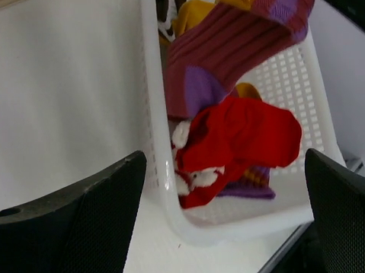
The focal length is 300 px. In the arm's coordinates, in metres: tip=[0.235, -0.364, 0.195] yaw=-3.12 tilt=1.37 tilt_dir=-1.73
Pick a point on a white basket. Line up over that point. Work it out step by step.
White basket: at (148, 88)
Spot straight below the gripper: (91, 200)
Offset right in the picture ≈ -0.005 m (measured in the arm's xy plane; from this camera angle, the point appears right of the landing spot)
Offset up in the picture ≈ 0.070 m
Picture right, in the arm's axes = (cos(yaw), sin(yaw)) = (cos(-3.12), sin(-3.12)) = (-1.000, -0.022)
Picture up, in the arm's axes = (-sin(yaw), cos(yaw)) = (0.022, -1.000)
Move = offset right × picture right + offset up × picture up = -0.005 × (-1.000, -0.022) + 0.070 × (0.022, -1.000) = (0.007, -0.070) m
Target = tip + move = (0.235, -0.364) + (0.007, -0.070) = (0.242, -0.434) m
Length of the move = √(0.007² + (-0.070)²) = 0.070 m
Lined up to begin with (within 0.02 m)? 0.070 ≥ 0.02, so no
